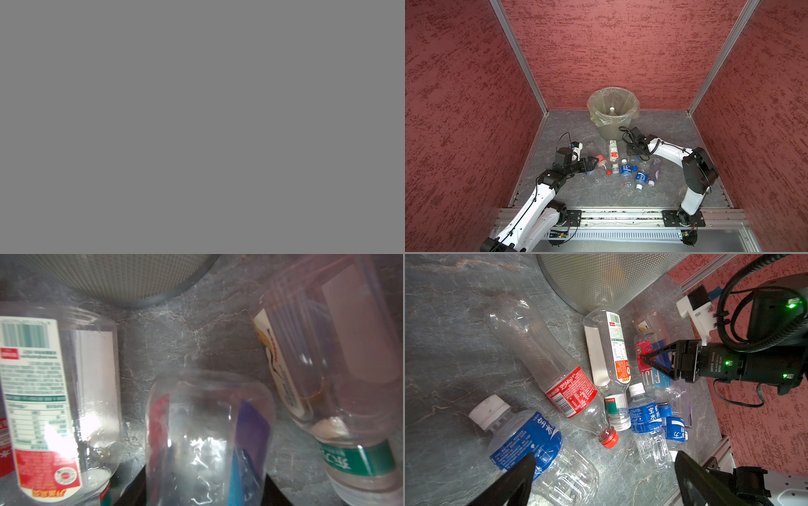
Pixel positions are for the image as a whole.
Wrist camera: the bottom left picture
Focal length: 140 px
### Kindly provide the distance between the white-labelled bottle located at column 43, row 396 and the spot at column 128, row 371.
About 7.0 cm

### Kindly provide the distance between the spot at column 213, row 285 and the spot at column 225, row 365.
About 7.4 cm

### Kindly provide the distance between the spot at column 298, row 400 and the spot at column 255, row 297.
About 9.5 cm

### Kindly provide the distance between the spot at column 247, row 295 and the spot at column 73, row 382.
About 15.6 cm

